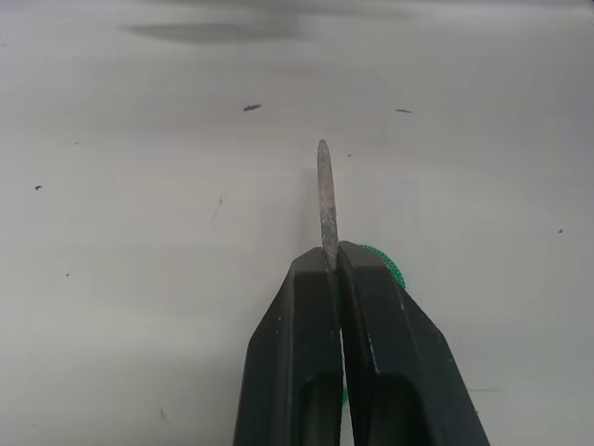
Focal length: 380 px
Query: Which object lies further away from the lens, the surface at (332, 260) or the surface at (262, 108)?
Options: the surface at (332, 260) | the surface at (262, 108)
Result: the surface at (262, 108)
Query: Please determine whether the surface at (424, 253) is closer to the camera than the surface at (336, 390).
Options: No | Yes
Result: No
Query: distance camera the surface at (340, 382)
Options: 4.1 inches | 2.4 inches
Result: 2.4 inches
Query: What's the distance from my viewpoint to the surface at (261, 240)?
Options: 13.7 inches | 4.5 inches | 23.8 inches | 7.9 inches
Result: 4.5 inches
